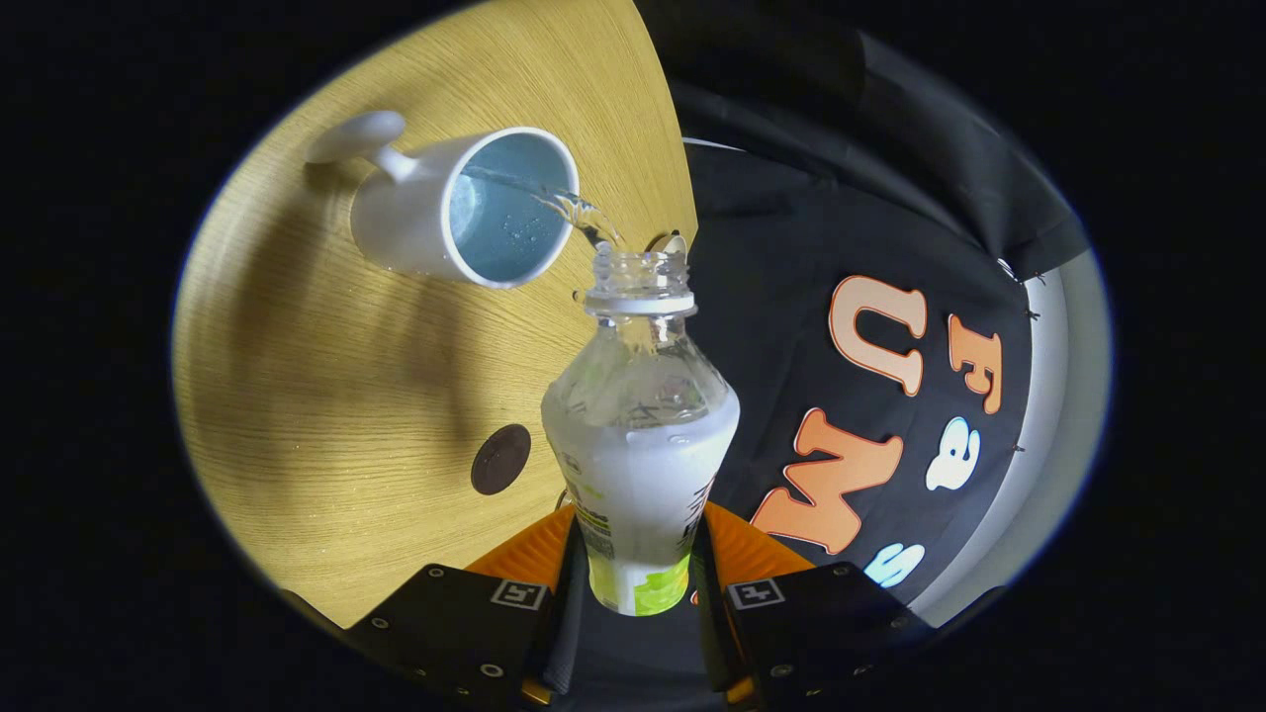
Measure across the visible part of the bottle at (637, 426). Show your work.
Physical size ~ 5.4 cm
Edge pixels: (554, 452), (736, 396)
Size in the image = sqrt((736 - 554)**2 + (452 - 396)**2) = 190 px
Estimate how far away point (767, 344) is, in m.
0.69
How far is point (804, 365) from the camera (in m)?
0.66
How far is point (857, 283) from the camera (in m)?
0.67
